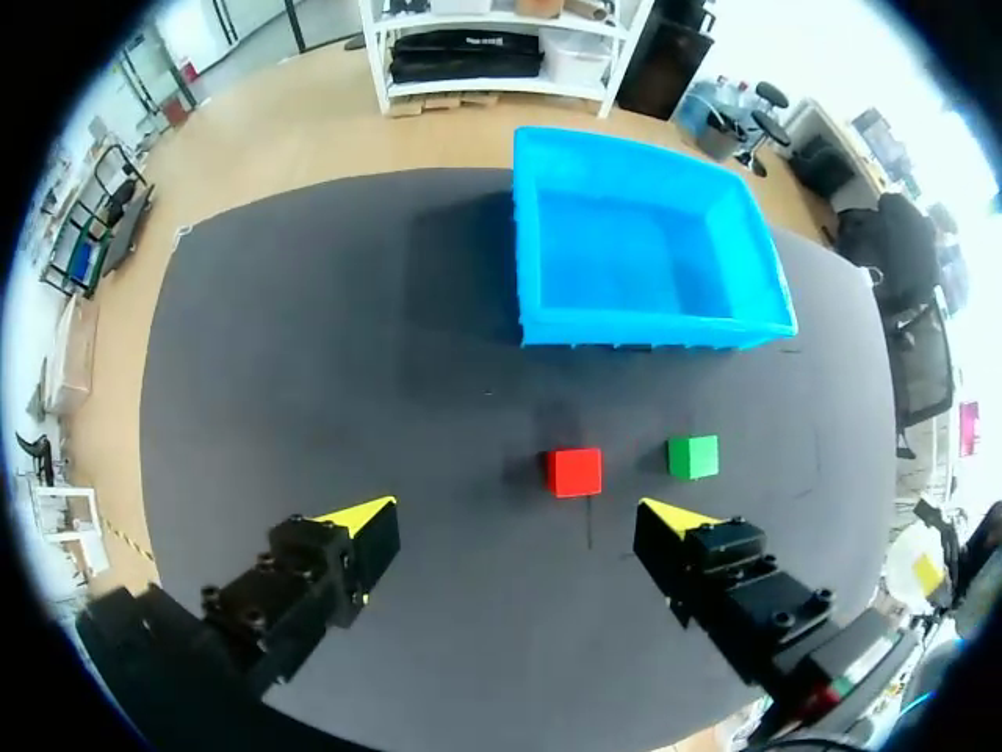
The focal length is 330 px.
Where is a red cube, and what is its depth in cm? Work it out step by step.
Pixel: (573, 469)
Edges: (548, 473), (600, 473)
Span in pixels = 600 - 548 = 52 px
Real span: about 3.3 cm
Depth = focal length * real span / span in pixels = 330 * 3.3 / 52 = 20.9 cm
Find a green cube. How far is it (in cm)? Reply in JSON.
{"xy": [692, 458], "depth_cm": 20.8}
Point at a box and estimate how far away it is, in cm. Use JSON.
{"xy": [642, 260], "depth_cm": 26.1}
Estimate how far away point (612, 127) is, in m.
1.23
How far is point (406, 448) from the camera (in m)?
0.22
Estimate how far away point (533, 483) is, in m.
0.22
